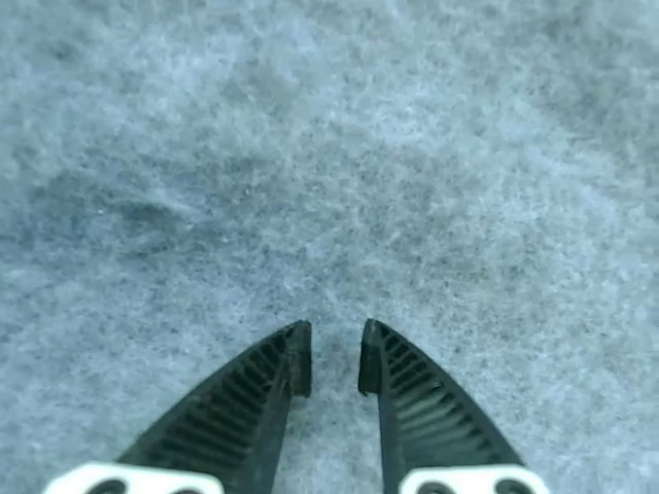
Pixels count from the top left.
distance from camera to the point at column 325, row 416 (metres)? Close to 0.12 m.
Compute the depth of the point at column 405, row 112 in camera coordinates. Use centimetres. 13 cm from the camera.
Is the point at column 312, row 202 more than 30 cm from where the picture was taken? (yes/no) no
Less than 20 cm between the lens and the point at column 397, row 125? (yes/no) yes
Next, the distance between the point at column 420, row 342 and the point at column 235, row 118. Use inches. About 3 in apart.
